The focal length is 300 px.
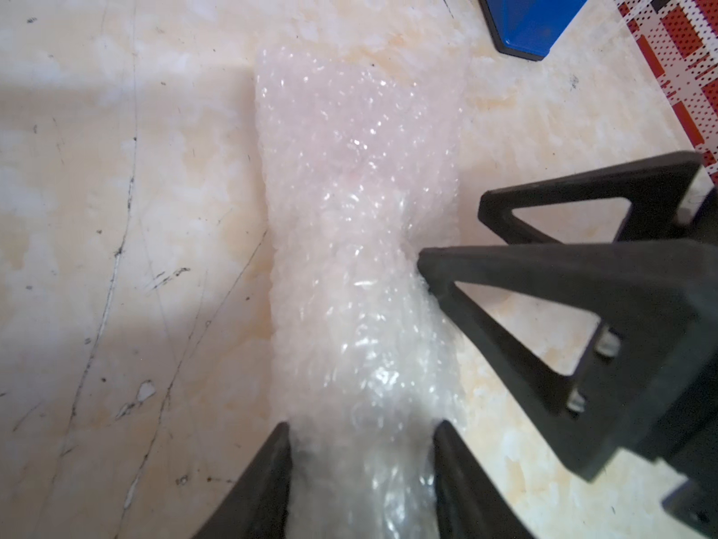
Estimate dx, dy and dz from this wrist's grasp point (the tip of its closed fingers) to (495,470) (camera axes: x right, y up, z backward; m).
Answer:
(0.076, -0.056, -0.075)

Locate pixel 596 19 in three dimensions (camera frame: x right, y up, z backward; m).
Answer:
(0.310, 0.306, -0.390)

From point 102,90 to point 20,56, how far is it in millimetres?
32

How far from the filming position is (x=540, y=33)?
0.885ft

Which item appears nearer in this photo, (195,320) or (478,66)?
(195,320)

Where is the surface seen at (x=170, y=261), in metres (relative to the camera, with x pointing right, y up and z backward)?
(-0.085, 0.003, -0.136)

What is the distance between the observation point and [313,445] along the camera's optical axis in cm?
8.5

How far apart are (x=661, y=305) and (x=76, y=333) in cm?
18.4

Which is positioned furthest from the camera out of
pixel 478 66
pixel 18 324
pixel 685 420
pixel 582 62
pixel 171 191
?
pixel 582 62

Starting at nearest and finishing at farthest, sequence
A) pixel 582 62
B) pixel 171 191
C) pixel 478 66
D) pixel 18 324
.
pixel 18 324 → pixel 171 191 → pixel 478 66 → pixel 582 62

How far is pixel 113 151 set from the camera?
0.453ft

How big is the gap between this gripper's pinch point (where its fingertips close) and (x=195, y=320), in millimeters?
87

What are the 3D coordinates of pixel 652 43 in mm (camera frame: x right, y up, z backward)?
(457, 330, -465)

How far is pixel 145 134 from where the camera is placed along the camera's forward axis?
14.5cm

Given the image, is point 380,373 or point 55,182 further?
point 55,182

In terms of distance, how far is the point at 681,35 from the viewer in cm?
43.8

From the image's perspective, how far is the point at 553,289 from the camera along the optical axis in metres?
0.083

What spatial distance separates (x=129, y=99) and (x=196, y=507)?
0.569 ft

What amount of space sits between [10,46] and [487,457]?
0.983ft

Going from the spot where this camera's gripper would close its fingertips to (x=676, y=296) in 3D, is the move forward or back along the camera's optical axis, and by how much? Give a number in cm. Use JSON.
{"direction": "back", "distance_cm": 3.4}

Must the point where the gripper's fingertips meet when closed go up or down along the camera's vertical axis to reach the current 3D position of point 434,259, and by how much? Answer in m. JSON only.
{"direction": "up", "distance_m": 0.053}

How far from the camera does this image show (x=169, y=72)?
6.18 inches

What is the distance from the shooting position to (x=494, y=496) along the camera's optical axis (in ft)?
0.215

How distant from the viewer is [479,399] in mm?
178

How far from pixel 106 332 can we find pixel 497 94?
311 millimetres

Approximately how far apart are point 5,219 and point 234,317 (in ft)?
0.306

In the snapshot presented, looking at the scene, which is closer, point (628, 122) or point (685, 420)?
point (685, 420)
